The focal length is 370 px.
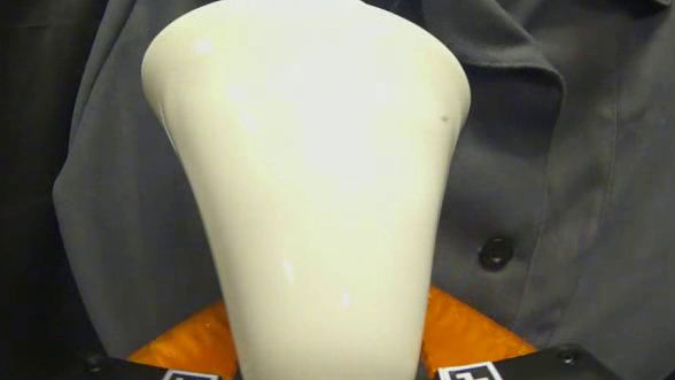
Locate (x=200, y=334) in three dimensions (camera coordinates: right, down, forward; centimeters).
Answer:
(-4.2, 5.5, 10.4)

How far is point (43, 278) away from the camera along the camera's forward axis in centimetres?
59.6

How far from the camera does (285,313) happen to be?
84 millimetres

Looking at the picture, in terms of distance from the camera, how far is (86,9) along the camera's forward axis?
593 mm

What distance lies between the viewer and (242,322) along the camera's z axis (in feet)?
0.299

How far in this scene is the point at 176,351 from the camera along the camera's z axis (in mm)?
92

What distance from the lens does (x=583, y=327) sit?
14.8 centimetres

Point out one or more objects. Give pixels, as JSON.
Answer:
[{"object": "dark button", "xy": [495, 254]}, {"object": "garment steamer", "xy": [310, 156]}, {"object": "grey collared shirt", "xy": [620, 133]}]

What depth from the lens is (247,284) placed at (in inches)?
3.47

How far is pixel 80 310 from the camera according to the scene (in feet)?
2.275

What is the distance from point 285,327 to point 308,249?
0.024 meters

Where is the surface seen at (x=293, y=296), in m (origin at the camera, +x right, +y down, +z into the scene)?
(-0.010, 0.029, 0.084)

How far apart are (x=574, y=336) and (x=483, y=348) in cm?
10.4
